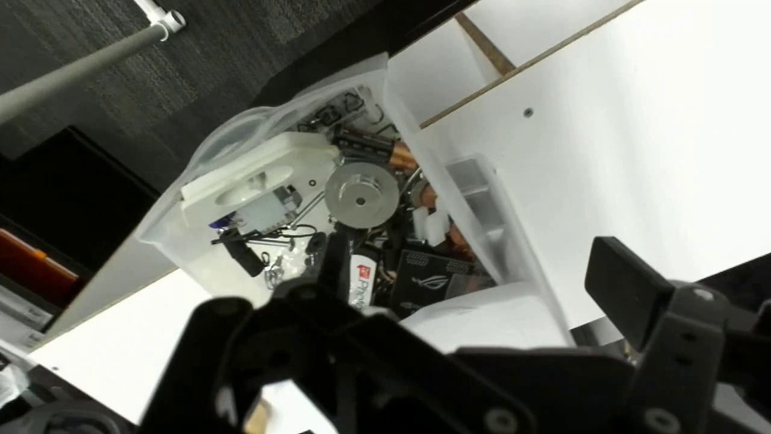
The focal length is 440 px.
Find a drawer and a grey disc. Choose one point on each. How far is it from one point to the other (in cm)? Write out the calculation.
Drawer: at (455, 205), depth ~ 22.5 cm
Grey disc: at (361, 196), depth ~ 25.1 cm
Offset in the image plane ~ 4.9 cm
Depth offset = 25.1 - 22.5 = 2.6 cm
Total distance = sqrt(offset in the image plane**2 + depth offset**2) = sqrt(4.9**2 + 2.6**2) = 5.5 cm
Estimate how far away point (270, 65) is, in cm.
110.2
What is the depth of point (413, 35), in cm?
61.5
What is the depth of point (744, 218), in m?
0.415
